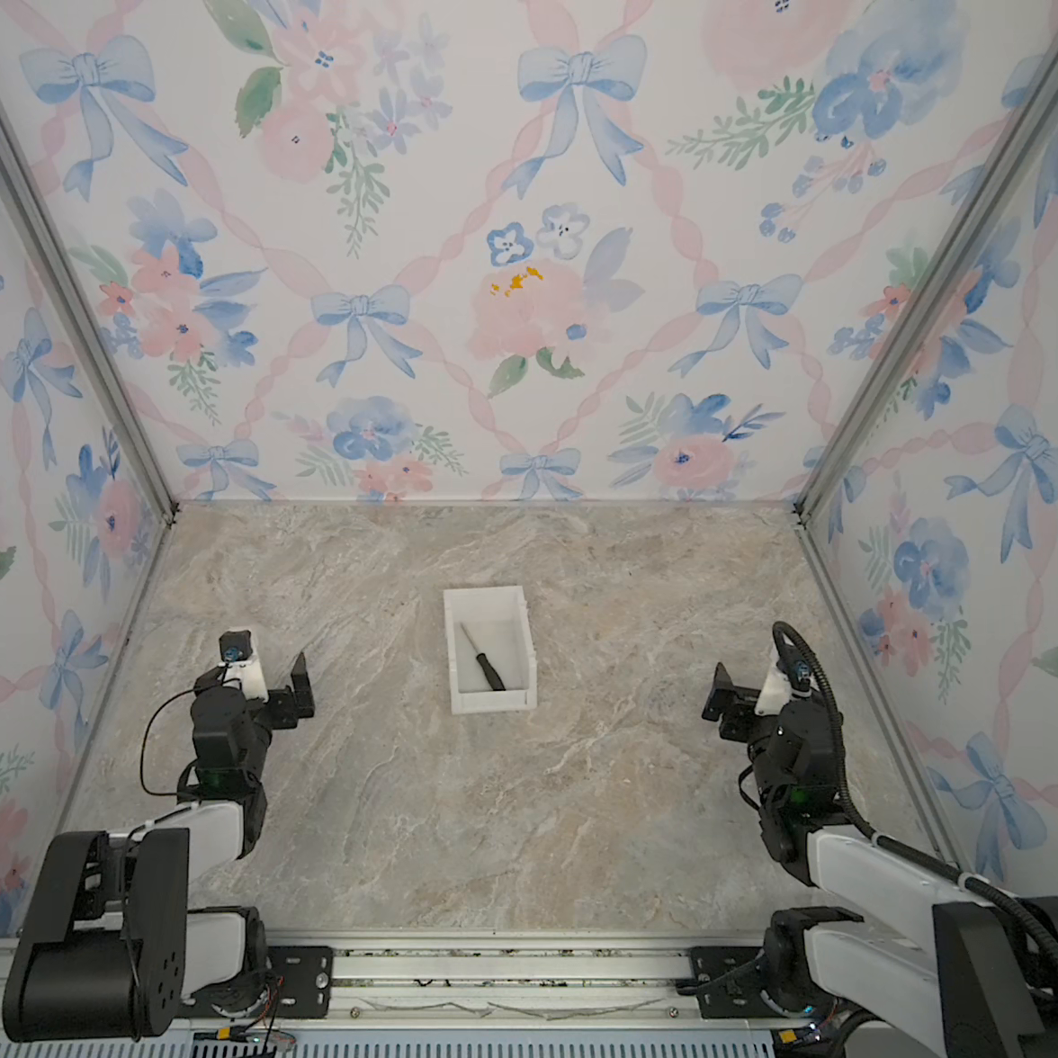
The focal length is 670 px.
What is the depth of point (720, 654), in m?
1.036
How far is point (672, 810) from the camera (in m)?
0.883
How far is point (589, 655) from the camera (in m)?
1.028
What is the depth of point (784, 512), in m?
1.238
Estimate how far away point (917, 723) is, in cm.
98.5
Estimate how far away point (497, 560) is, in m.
1.152
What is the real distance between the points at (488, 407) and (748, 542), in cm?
51.1
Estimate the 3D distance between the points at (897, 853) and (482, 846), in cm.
45.8
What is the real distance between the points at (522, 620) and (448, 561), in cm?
21.4
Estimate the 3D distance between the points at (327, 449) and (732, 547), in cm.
72.6
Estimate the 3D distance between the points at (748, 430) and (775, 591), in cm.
27.5
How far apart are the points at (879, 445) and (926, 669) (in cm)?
36.0
